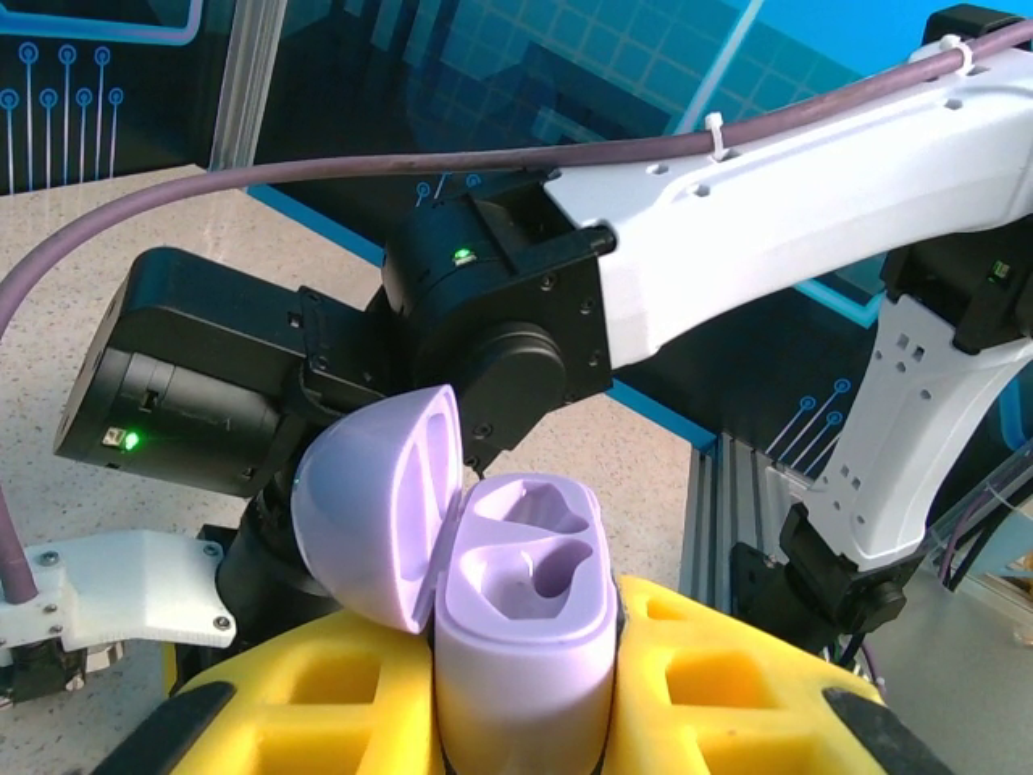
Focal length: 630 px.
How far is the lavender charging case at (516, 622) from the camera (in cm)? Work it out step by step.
Actual size ≈ 4.7 cm
Opposite edges: (361, 410), (604, 741)
Size in pixels = sqrt((604 - 361)^2 + (741 - 410)^2) = 411 px
Depth = focal length * actual size / size in pixels = 630 * 4.7 / 411 = 7.2 cm
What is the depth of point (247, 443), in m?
0.196
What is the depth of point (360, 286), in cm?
71.2
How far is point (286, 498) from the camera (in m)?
0.227
